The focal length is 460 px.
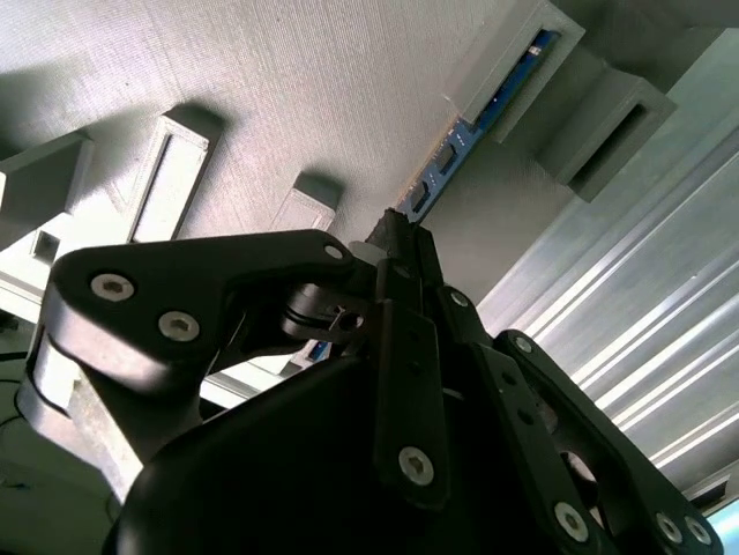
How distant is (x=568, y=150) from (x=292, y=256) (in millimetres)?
91

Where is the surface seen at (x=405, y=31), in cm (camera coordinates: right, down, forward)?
(1.2, -7.4, 13.9)

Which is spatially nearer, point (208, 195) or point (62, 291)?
point (62, 291)

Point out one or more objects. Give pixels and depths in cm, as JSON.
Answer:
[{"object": "grey plastic tray", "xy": [289, 82], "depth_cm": 14.8}]

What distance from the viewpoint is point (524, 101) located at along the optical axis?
12.5 centimetres

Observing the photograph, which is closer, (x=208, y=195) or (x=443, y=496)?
(x=443, y=496)

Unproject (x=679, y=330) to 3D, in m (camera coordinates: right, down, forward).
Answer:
(0.141, 0.026, 0.205)

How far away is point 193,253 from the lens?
0.300 ft

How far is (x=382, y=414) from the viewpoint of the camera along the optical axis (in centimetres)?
7.3

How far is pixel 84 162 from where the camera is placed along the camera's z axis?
0.537 ft

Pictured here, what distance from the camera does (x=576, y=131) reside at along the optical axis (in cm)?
13.9

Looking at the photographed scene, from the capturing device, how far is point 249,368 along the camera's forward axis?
0.22 m

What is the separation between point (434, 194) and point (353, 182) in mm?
32

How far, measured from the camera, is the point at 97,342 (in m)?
0.07

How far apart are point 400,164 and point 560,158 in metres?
0.05

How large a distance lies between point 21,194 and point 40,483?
1.88m

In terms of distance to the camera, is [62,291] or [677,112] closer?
[62,291]

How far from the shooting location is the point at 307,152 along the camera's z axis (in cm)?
15.9
